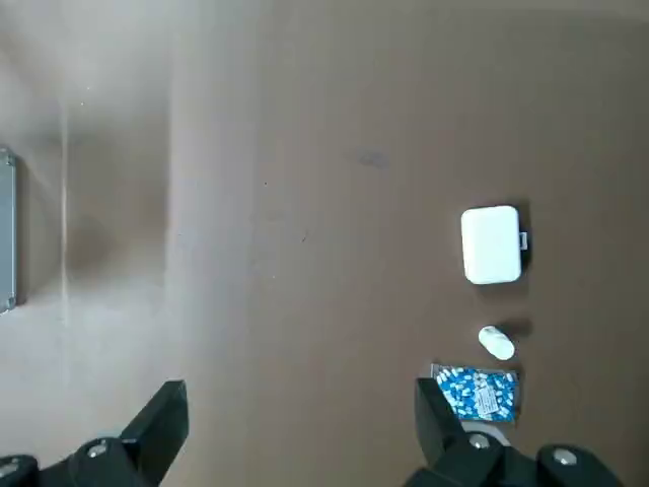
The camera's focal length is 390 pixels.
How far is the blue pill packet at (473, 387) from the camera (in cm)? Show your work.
Physical size ≈ 7.9 cm
Edge pixels: (471, 419), (475, 368)
Apparent size = √((475 − 471)² + (419 − 368)²) = 51 px
Depth = focal length × physical size / apparent size = 390 × 7.9 / 51 = 60.4 cm
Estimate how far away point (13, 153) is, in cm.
59.4
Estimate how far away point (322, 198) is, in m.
0.585
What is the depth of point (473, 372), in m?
0.600
